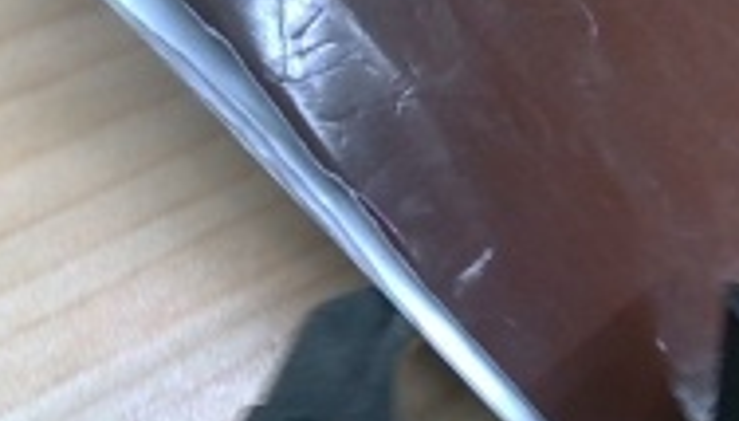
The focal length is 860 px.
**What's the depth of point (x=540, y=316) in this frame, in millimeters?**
Looks like 101 mm.

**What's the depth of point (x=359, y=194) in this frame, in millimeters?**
Looks like 101 mm.

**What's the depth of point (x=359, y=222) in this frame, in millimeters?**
Looks like 100 mm.

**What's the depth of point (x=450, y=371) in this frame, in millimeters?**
Looks like 103 mm.

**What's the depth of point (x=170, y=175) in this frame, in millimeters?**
Looks like 133 mm.

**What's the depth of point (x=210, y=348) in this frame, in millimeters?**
Looks like 120 mm.

